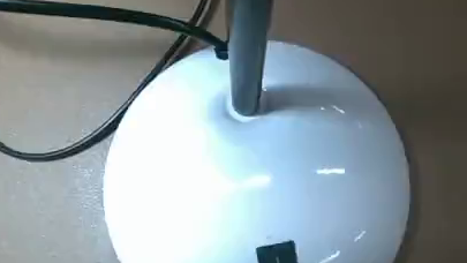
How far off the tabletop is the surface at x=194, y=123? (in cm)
1.5 centimeters

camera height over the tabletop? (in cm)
21.0 centimeters

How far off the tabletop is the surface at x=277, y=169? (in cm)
1.6 centimeters

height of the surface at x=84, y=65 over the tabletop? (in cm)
0.0 centimeters

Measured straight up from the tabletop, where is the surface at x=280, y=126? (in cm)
1.7 centimeters

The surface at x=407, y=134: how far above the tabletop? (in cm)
0.0 centimeters

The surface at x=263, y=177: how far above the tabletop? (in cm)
1.6 centimeters

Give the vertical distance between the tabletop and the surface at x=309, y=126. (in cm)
1.6 centimeters

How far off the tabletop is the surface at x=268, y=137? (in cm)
1.7 centimeters

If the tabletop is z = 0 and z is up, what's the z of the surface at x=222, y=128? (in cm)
1.7 centimeters

